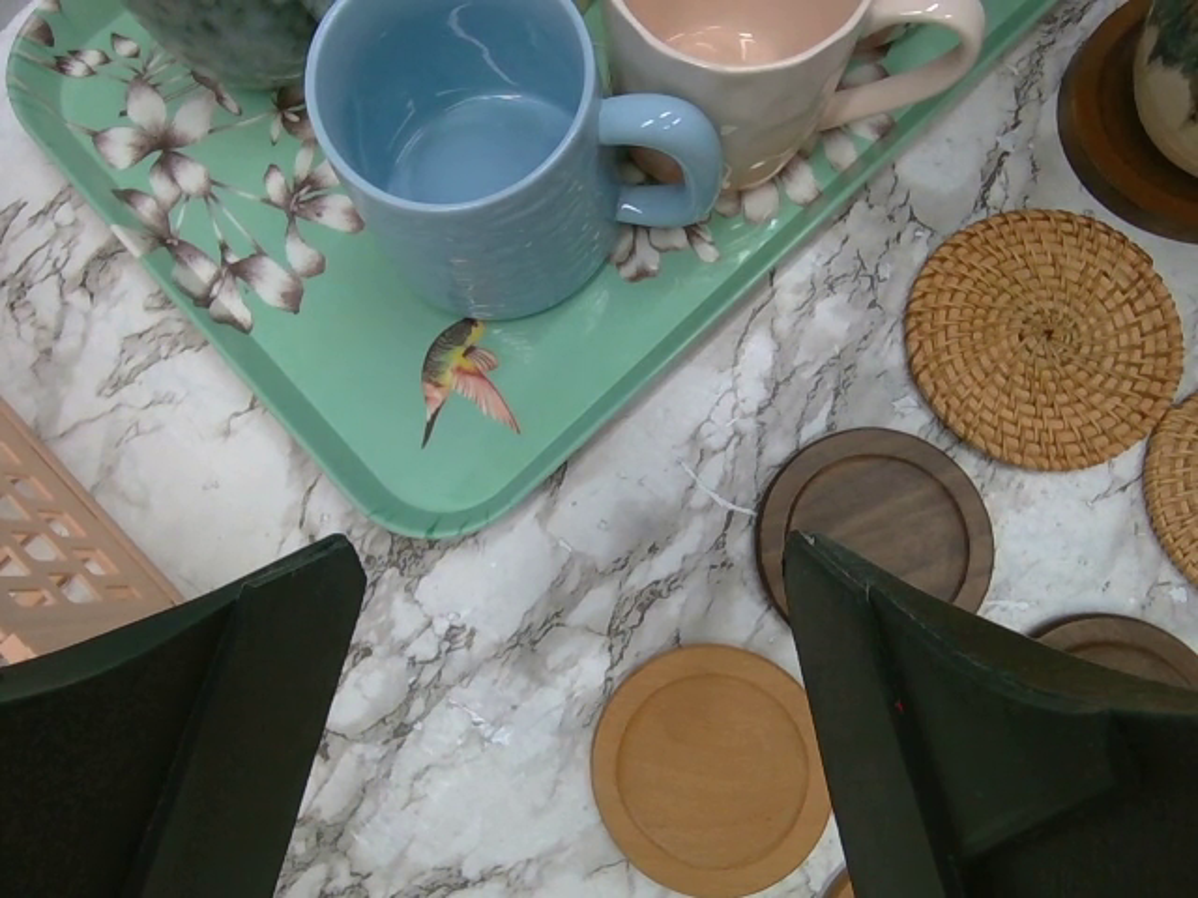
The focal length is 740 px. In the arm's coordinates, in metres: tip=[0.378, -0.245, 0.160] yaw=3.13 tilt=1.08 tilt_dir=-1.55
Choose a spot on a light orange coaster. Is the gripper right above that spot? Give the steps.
Light orange coaster: at (708, 786)
Spot straight below the gripper: (609, 577)
Offset right in the image ≈ 0.037 m
Offset up in the image ≈ -0.077 m
Image right, in the arm's axes = (cos(yaw), sin(yaw)) = (cos(3.13), sin(3.13)) = (-1.000, 0.012)
Image up, in the arm's axes = (-sin(yaw), cos(yaw)) = (-0.012, -1.000)
Move = offset right · image right + offset up · image up = 0.037 · (-1.000, 0.012) + (-0.077) · (-0.012, -1.000) = (-0.036, 0.077) m
Target = tip + move = (0.378, -0.245) + (-0.036, 0.077) = (0.342, -0.168) m
Length of the move = √((-0.036)² + 0.077²) = 0.085 m
Lined up (within 0.02 m)? 0.085 ≥ 0.02, so no
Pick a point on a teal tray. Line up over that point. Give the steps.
Teal tray: at (206, 176)
Spot straight below the gripper: (609, 577)
Offset right in the image ≈ -0.174 m
Offset up in the image ≈ 0.174 m
Image right, in the arm's axes = (cos(yaw), sin(yaw)) = (cos(3.13), sin(3.13)) = (-1.000, 0.012)
Image up, in the arm's axes = (-sin(yaw), cos(yaw)) = (-0.012, -1.000)
Move = offset right · image right + offset up · image up = -0.174 · (-1.000, 0.012) + 0.174 · (-0.012, -1.000) = (0.172, -0.176) m
Target = tip + move = (0.378, -0.245) + (0.172, -0.176) = (0.550, -0.421) m
Length of the move = √(0.172² + (-0.176)²) = 0.246 m
Already lined up (within 0.02 m)? 0.246 ≥ 0.02, so no
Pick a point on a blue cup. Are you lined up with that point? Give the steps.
Blue cup: at (468, 131)
Spot straight below the gripper: (609, 577)
Offset right in the image ≈ -0.055 m
Offset up in the image ≈ 0.181 m
Image right, in the arm's axes = (cos(yaw), sin(yaw)) = (cos(3.13), sin(3.13)) = (-1.000, 0.012)
Image up, in the arm's axes = (-sin(yaw), cos(yaw)) = (-0.012, -1.000)
Move = offset right · image right + offset up · image up = -0.055 · (-1.000, 0.012) + 0.181 · (-0.012, -1.000) = (0.053, -0.182) m
Target = tip + move = (0.378, -0.245) + (0.053, -0.182) = (0.431, -0.427) m
Length of the move = √(0.053² + (-0.182)²) = 0.190 m
Lined up (within 0.02 m)? 0.190 ≥ 0.02, so no
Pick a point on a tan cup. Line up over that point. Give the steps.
Tan cup: at (768, 83)
Spot straight below the gripper: (609, 577)
Offset right in the image ≈ 0.055 m
Offset up in the image ≈ 0.144 m
Image right, in the arm's axes = (cos(yaw), sin(yaw)) = (cos(3.13), sin(3.13)) = (-1.000, 0.012)
Image up, in the arm's axes = (-sin(yaw), cos(yaw)) = (-0.012, -1.000)
Move = offset right · image right + offset up · image up = 0.055 · (-1.000, 0.012) + 0.144 · (-0.012, -1.000) = (-0.057, -0.143) m
Target = tip + move = (0.378, -0.245) + (-0.057, -0.143) = (0.321, -0.388) m
Length of the move = √((-0.057)² + (-0.143)²) = 0.154 m
Already lined up (within 0.02 m)? 0.154 ≥ 0.02, so no
